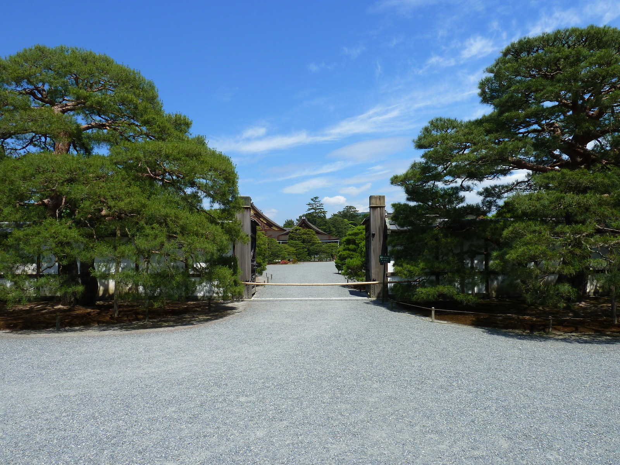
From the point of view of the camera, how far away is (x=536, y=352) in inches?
215

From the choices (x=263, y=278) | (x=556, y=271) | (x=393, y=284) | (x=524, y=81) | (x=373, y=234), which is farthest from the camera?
(x=263, y=278)

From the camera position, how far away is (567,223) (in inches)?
273

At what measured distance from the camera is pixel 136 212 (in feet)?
23.4

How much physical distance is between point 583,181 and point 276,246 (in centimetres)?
2643

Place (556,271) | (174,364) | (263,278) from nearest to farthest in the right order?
1. (174,364)
2. (556,271)
3. (263,278)

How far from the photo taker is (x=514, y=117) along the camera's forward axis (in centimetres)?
719

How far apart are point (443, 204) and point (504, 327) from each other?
3.09 m

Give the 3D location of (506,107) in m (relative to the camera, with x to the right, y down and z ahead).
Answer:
(4.35, -2.78, 7.75)

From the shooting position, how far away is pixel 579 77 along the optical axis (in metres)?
6.51

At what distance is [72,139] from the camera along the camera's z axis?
8539 millimetres

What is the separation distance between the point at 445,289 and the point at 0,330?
9.59 metres

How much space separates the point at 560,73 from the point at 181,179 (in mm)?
8216

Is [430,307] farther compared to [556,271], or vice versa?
[430,307]

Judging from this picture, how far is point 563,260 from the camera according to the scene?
614cm

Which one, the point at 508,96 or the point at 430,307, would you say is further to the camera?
the point at 430,307

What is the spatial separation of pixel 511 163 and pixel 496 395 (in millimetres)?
5496

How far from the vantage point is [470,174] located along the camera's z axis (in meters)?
7.86

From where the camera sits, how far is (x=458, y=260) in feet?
26.9

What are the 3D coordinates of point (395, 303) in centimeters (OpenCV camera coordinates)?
(250, 209, 1028)

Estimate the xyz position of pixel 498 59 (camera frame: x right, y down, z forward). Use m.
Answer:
(4.17, -3.83, 7.71)

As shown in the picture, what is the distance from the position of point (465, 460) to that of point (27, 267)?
8.97m

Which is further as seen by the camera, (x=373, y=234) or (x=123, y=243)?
(x=373, y=234)
